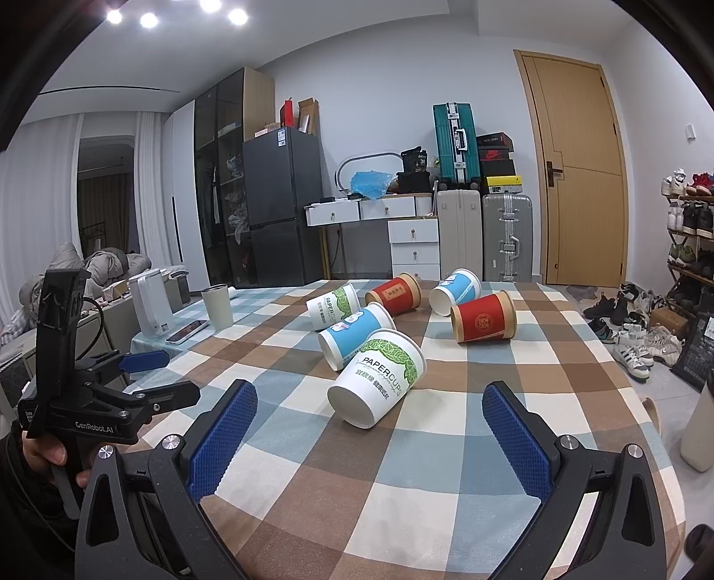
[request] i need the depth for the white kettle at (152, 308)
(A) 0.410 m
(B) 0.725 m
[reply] B
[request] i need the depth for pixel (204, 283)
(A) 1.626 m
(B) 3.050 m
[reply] B
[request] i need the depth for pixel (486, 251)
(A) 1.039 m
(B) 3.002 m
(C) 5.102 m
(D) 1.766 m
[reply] D
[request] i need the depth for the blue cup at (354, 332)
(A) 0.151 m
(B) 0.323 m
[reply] B
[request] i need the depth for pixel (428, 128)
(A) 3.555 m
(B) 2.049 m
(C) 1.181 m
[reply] B
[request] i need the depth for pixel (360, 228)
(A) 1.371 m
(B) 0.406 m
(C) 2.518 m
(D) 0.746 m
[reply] C
